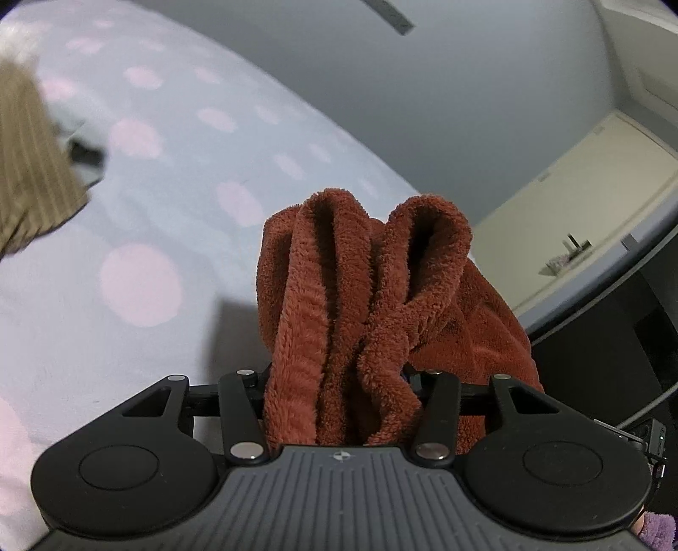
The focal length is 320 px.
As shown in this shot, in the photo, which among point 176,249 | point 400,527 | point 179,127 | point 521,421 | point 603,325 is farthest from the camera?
point 603,325

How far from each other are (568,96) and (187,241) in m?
2.161

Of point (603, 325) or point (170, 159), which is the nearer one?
point (170, 159)

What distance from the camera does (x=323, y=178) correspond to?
1.997ft

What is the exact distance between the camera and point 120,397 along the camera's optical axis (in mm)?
149

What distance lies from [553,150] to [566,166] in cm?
13.9

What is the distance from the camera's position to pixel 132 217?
0.232 metres

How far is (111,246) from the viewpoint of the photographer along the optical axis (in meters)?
0.201

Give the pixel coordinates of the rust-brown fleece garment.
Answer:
[365,288]

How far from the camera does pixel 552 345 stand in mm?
1411

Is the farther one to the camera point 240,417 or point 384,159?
point 384,159

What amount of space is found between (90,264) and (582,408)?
72.20 inches

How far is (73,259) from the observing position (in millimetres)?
169

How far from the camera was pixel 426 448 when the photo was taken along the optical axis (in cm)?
6.2

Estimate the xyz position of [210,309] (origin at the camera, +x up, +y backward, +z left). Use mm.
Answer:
(-30, -243, 108)

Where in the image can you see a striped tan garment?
(30, 170)

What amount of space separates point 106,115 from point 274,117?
42.5 centimetres

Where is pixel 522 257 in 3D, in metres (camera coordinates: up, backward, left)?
(0.098, -1.671, -1.113)

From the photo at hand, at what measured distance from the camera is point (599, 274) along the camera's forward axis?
124.1 cm
